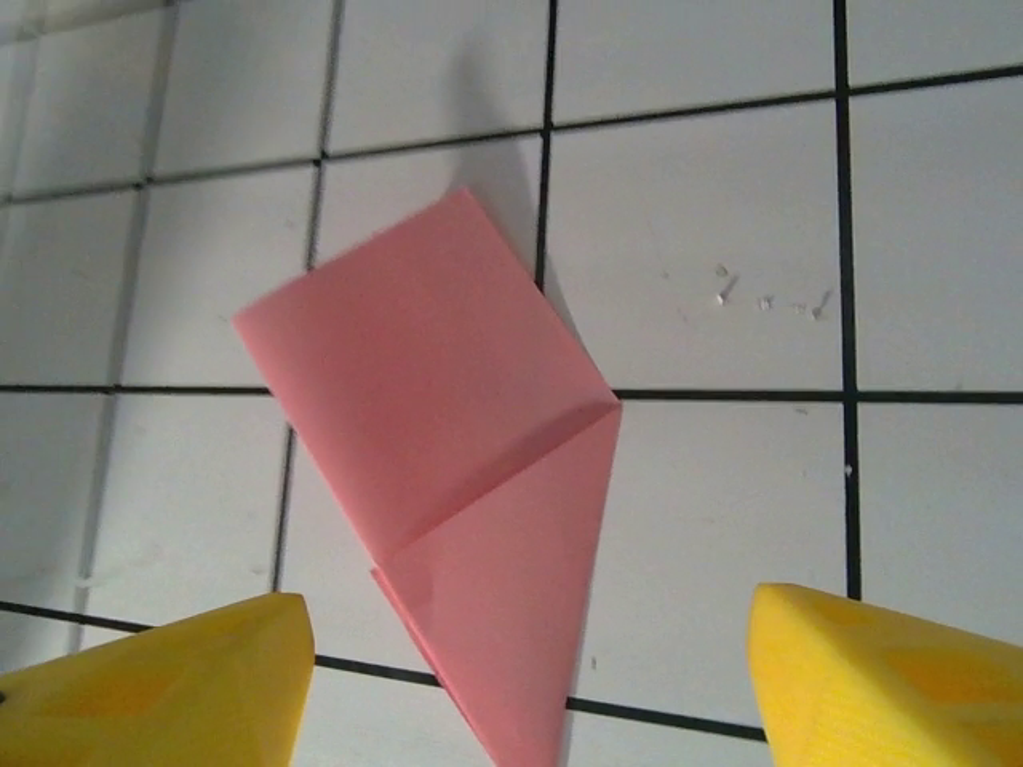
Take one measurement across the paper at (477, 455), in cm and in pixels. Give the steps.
True size ≈ 15.4 cm
Edges: (362, 247), (579, 638)
Apparent size = √((579 − 362)² + (638 − 247)²) = 447 px
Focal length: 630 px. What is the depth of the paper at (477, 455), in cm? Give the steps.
Depth = focal length × true size ÷ apparent size = 630 × 15.4 ÷ 447 = 21.7 cm
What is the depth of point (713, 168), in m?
0.21
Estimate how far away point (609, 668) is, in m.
0.20
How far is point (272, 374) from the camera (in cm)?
21.5
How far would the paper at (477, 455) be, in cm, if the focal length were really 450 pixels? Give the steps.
Depth = focal length × true size ÷ apparent size = 450 × 15.4 ÷ 447 = 15.5 cm
